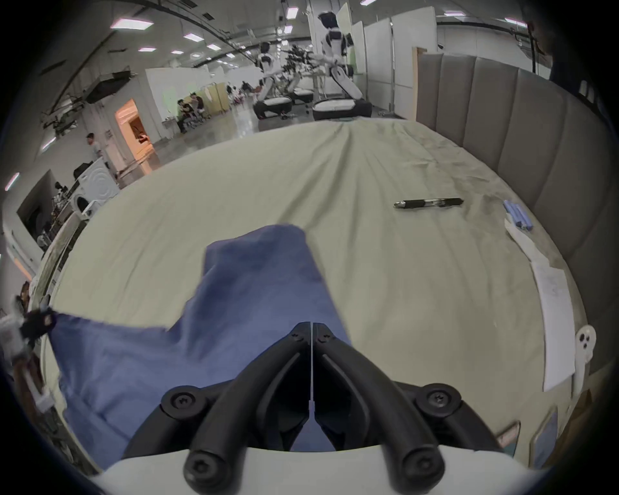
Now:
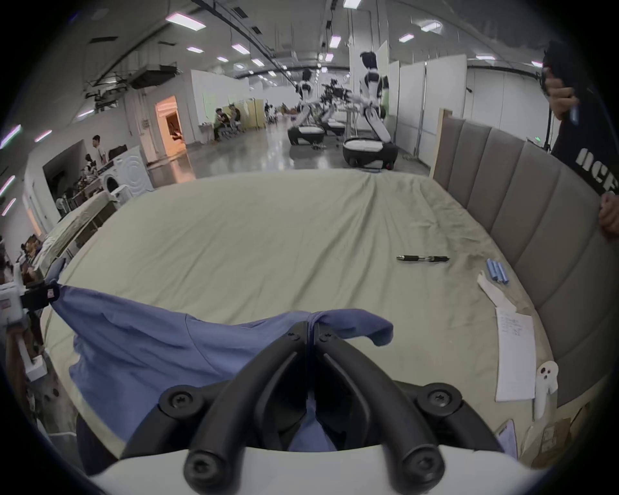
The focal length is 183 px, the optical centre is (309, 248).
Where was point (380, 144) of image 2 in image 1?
[352, 101]
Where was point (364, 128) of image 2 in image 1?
[333, 92]
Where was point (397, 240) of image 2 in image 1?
[388, 184]
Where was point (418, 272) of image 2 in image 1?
[429, 221]
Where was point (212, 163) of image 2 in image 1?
[182, 155]
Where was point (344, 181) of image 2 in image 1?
[312, 133]
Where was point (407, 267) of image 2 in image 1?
[412, 216]
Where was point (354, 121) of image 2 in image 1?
[321, 86]
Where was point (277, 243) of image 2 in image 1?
[225, 214]
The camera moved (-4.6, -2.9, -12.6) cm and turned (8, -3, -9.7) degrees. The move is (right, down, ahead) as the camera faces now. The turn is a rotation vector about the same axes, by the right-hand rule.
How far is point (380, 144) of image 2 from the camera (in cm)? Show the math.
In image 1: (352, 101)
Lens distortion: too large to triangulate
Depth by eye ≈ 193.3 cm
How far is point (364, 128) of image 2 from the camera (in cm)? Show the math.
In image 1: (333, 92)
Lens distortion: too large to triangulate
Depth by eye ≈ 433.4 cm
